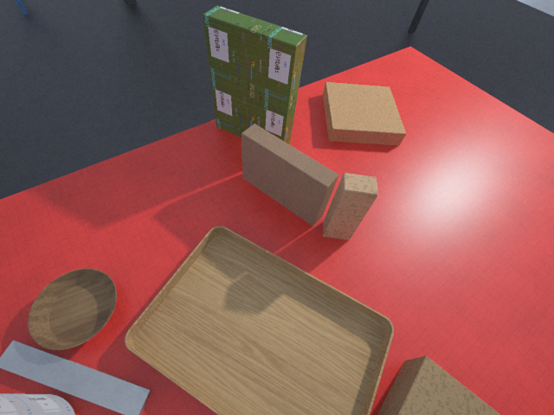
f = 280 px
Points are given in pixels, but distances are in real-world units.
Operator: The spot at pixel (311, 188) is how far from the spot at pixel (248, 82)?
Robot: 0.163 m
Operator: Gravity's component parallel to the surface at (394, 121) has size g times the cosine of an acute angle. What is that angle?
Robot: 90°
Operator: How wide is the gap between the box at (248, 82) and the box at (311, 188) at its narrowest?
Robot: 0.046 m
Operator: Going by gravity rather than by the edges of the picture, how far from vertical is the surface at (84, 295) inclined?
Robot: 90°
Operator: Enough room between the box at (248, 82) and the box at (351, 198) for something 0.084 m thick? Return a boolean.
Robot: True
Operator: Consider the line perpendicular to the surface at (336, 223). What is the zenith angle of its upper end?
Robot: 90°
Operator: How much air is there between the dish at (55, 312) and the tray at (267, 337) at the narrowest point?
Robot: 0.023 m
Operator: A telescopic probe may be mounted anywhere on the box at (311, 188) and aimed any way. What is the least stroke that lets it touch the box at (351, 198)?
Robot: 0.005 m
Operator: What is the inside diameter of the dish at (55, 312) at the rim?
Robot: 0.075 m
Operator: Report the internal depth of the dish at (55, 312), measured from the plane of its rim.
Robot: 0.014 m
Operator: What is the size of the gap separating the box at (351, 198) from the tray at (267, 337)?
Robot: 0.062 m
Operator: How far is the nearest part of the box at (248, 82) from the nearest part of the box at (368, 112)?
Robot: 0.064 m
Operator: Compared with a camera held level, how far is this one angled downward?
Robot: 56°
